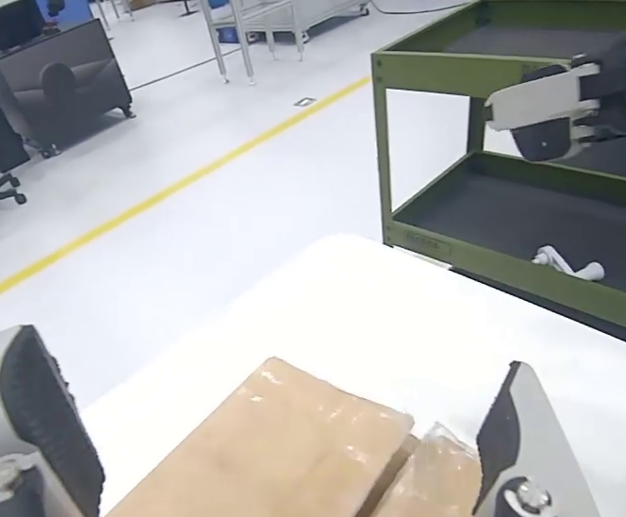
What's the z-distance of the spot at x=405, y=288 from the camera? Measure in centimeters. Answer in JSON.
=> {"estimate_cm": 59.1}
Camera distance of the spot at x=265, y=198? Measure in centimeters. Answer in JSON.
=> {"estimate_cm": 220.7}
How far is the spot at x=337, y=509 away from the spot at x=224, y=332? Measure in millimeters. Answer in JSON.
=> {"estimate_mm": 380}
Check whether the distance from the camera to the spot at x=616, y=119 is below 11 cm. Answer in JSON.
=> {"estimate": false}
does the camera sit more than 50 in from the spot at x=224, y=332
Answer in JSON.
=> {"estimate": false}
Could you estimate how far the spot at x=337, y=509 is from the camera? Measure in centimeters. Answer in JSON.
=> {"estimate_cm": 21.7}
